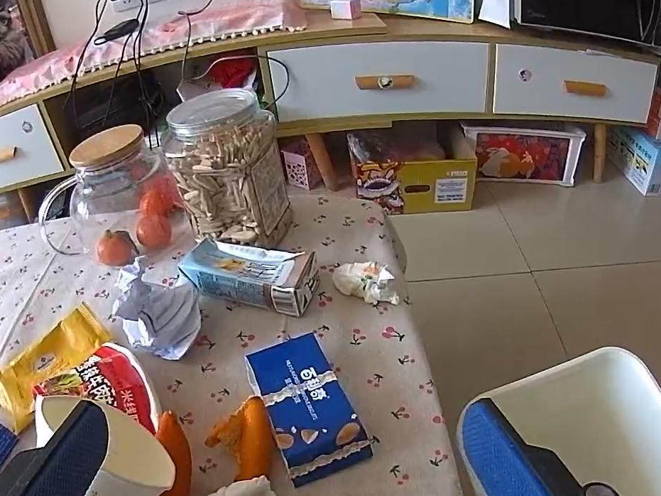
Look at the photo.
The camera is 281 mm above the work surface.
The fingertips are 167 mm off the work surface.
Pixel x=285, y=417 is 22 mm above the work surface.
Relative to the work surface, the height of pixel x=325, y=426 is 22 mm.
